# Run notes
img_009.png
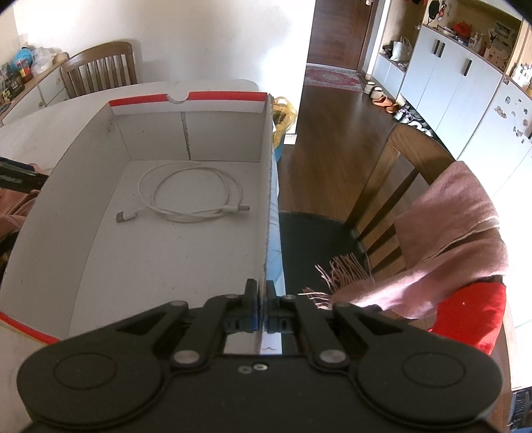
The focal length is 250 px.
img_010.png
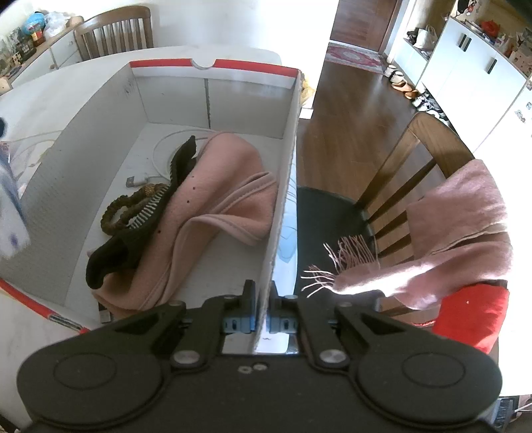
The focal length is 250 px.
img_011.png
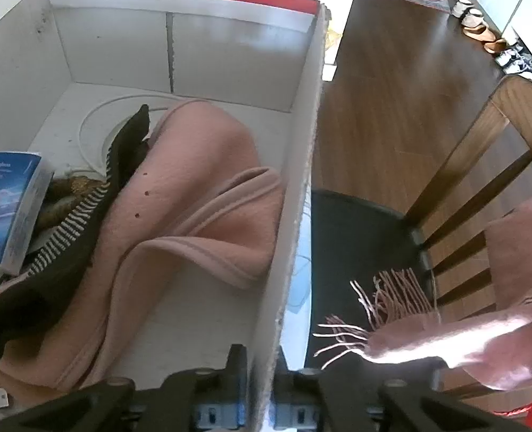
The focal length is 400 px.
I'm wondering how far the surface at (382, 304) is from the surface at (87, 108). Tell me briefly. Around 48.7 cm, point to point.
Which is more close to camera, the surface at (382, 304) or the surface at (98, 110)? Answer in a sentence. The surface at (98, 110) is closer to the camera.
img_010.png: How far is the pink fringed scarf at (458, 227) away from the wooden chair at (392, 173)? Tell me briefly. About 25.0 cm apart.
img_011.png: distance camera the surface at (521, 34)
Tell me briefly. Around 179.4 cm.
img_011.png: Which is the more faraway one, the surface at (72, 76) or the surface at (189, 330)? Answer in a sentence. The surface at (72, 76) lies farther out.
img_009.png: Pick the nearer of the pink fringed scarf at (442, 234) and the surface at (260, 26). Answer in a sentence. The pink fringed scarf at (442, 234) is closest.
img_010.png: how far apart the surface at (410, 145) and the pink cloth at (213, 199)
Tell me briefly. Roughly 45.9 cm.
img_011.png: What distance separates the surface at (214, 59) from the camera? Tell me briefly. Around 27.7 cm.
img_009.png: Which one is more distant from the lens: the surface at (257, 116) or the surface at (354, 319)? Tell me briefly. Farther: the surface at (257, 116)
